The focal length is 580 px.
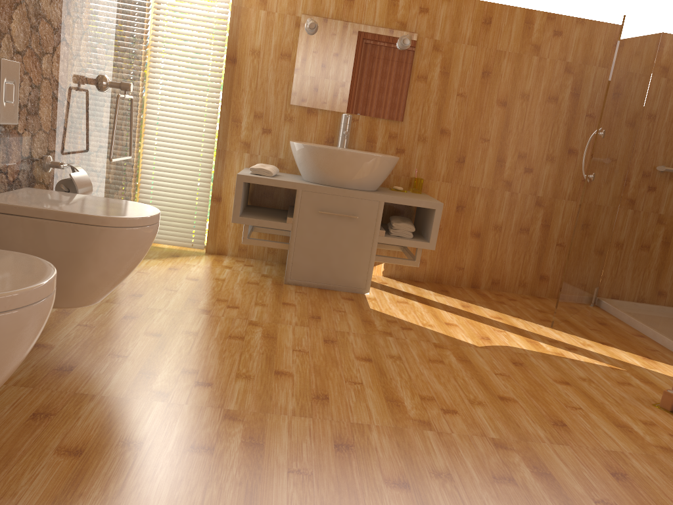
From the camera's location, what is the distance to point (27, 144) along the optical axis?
6.76 feet

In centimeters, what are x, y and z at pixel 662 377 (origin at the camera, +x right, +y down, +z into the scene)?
(149, 57, 266)

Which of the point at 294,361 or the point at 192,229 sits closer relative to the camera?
the point at 294,361

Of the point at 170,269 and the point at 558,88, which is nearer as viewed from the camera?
the point at 170,269

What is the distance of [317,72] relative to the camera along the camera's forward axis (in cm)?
350

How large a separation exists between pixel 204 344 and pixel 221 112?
176cm

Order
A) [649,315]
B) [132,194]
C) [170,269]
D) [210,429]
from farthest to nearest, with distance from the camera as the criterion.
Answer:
[649,315], [132,194], [170,269], [210,429]

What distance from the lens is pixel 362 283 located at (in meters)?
3.28

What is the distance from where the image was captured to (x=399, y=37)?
3481 millimetres

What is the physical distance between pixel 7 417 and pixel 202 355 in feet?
2.30

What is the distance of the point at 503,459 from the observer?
1.73 m

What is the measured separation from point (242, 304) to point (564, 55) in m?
2.47

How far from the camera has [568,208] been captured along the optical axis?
3769 millimetres

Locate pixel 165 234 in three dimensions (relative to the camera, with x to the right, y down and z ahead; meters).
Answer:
(-1.07, -0.11, 3.65)

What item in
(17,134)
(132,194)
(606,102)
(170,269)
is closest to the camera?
(17,134)

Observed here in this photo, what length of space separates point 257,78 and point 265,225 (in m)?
0.95

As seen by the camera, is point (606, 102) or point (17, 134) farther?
point (606, 102)

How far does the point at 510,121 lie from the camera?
363 cm

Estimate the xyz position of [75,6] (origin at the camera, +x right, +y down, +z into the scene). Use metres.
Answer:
(-1.03, -0.98, 2.31)

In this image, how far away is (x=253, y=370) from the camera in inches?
81.7

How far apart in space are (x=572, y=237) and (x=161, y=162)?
7.91ft

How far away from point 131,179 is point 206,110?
648 millimetres

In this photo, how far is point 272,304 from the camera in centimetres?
285
